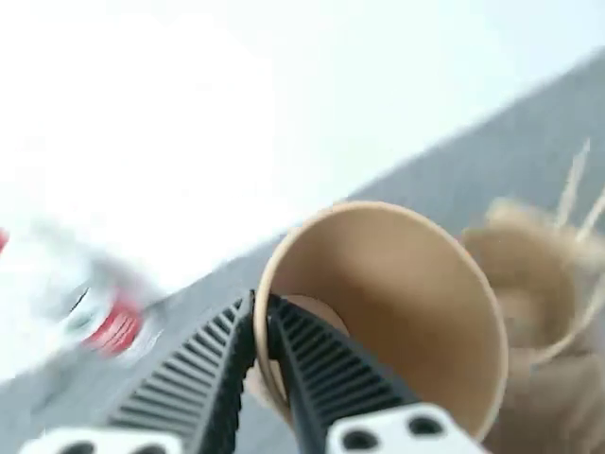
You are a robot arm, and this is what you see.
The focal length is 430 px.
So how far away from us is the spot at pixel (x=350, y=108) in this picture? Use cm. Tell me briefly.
I'd estimate 45.0 cm.
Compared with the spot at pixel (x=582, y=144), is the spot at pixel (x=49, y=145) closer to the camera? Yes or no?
yes
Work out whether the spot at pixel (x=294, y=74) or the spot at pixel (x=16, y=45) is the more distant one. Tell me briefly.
Looks like the spot at pixel (x=294, y=74).
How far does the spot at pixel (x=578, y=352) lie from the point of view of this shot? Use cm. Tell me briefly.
Close to 35.3 cm.
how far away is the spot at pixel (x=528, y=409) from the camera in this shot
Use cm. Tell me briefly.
About 33.8 cm from the camera.
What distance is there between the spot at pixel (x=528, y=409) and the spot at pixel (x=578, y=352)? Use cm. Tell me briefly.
Approximately 6.5 cm.
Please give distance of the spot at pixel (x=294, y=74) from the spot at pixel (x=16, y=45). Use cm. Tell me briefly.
Estimated: 22.6 cm.
